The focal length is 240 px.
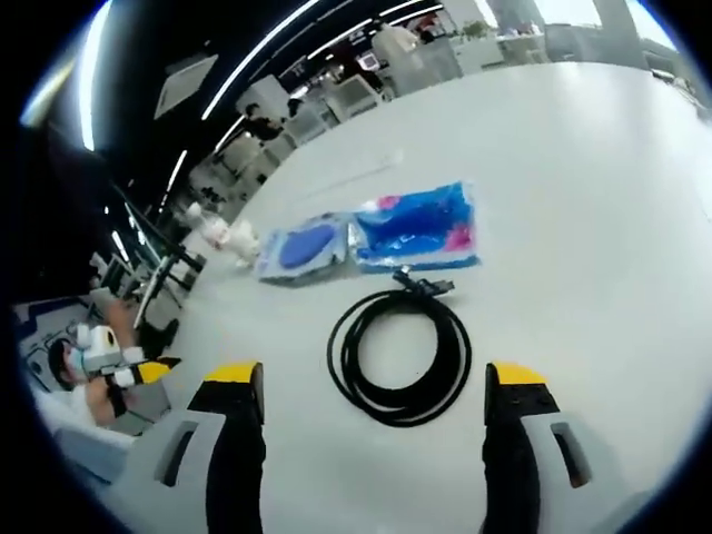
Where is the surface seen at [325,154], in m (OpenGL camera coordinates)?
(-0.137, 0.338, -0.684)

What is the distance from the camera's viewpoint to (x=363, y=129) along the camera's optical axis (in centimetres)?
65.8

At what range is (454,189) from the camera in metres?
0.192

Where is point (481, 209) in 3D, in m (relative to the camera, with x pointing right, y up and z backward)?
(0.116, 0.053, -0.220)

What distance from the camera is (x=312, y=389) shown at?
0.628 feet

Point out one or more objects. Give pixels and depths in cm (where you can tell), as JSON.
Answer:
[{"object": "blue packets", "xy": [417, 228], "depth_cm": 23.2}, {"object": "cable", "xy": [401, 339]}]

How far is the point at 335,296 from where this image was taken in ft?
0.832

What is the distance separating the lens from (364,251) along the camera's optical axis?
10.16 inches

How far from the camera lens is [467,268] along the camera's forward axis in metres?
0.189

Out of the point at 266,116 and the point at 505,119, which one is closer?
the point at 505,119

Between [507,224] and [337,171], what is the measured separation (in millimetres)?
406

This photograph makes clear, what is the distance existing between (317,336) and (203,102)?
5192 mm

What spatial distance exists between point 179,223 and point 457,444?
585.7 cm

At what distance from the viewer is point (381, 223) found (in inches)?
9.72

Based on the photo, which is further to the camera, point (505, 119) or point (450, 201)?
point (505, 119)

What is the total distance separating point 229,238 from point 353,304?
1.023 ft

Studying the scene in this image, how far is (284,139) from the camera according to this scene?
10.439 ft

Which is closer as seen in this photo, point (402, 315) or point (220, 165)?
point (402, 315)
